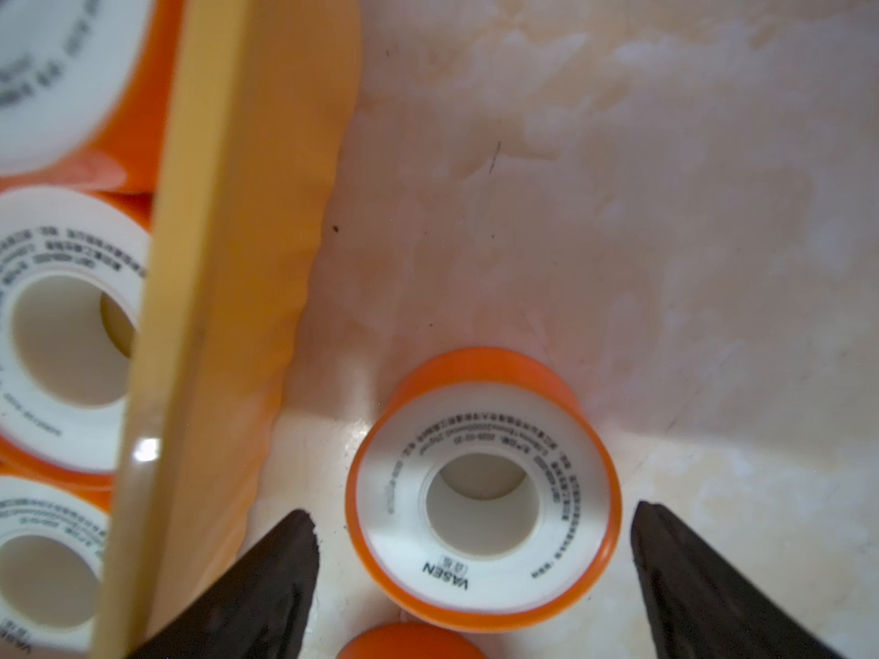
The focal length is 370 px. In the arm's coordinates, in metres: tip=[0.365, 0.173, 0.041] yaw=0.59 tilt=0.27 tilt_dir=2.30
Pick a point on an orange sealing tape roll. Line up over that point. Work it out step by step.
Orange sealing tape roll: at (65, 65)
Spot straight below the gripper: (483, 470)
Error right in the picture ≈ -0.060 m
Error up in the picture ≈ 0.092 m
Picture right, in the arm's axes = (cos(yaw), sin(yaw)) = (cos(0.59), sin(0.59)) = (0.831, 0.556)
Picture up, in the arm's axes = (-sin(yaw), cos(yaw)) = (-0.556, 0.831)
Move = error right · picture right + error up · picture up = -0.060 · (0.831, 0.556) + 0.092 · (-0.556, 0.831) = (-0.101, 0.043) m
Target = tip + move = (0.365, 0.173) + (-0.101, 0.043) = (0.264, 0.216) m
Length of the move = √((-0.101)² + 0.043²) = 0.110 m
Already lined up (within 0.02 m)? 0.110 ≥ 0.02, so no
